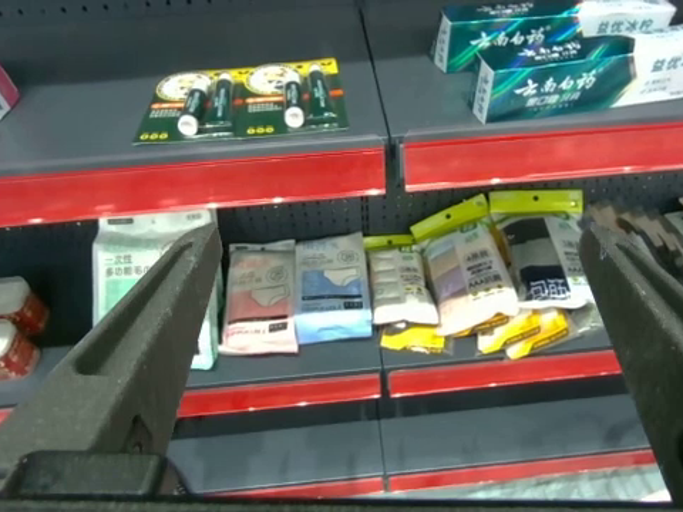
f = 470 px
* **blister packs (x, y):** (242,98)
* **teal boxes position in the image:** (562,57)
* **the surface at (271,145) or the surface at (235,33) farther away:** the surface at (235,33)
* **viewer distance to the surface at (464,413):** 1.00 metres
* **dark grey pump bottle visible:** NO
